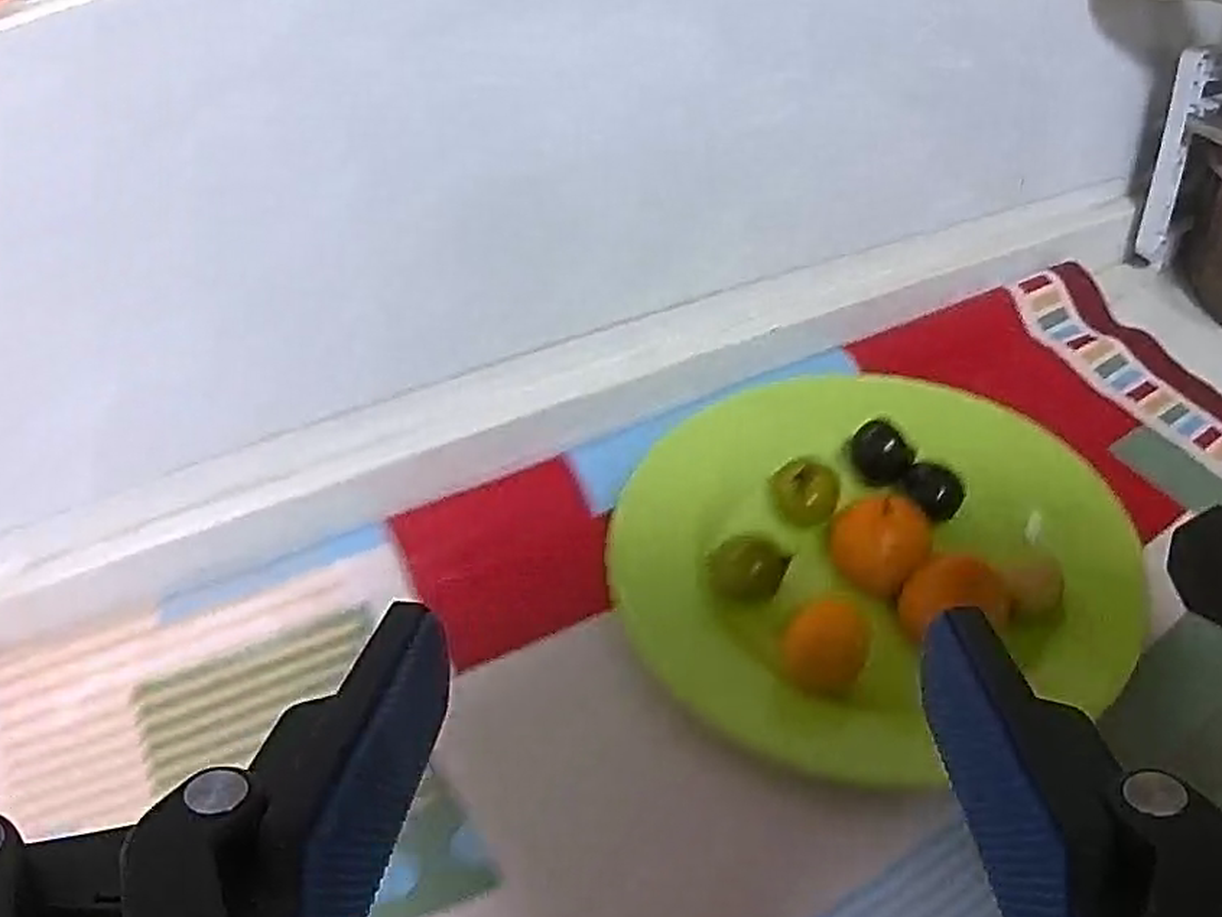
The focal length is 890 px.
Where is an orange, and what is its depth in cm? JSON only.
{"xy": [883, 535], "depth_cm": 32.1}
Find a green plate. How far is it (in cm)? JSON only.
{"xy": [698, 490], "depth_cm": 36.8}
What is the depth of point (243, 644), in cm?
30.4
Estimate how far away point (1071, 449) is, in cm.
37.9
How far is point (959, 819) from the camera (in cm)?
25.9
